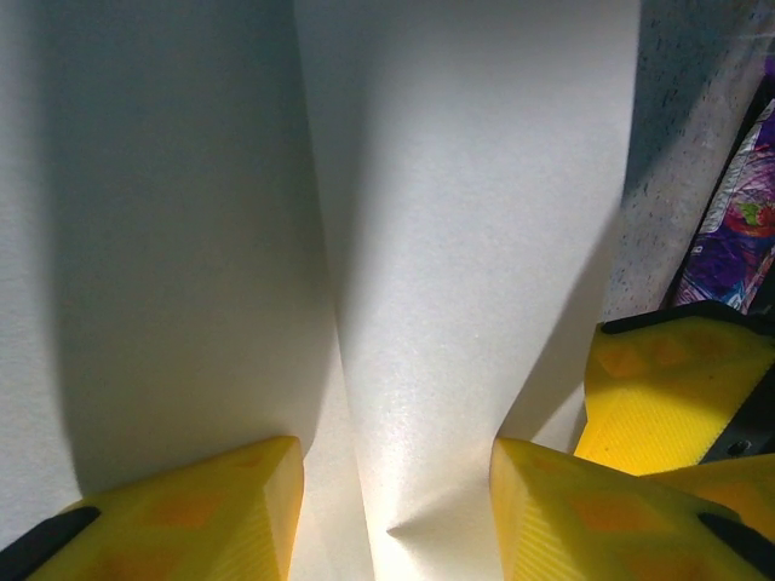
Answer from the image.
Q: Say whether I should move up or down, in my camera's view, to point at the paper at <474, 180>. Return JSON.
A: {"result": "up"}
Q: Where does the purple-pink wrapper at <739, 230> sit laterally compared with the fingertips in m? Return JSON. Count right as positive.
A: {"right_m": 0.18}
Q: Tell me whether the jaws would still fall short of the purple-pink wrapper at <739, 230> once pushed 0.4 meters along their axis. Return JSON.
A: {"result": false}
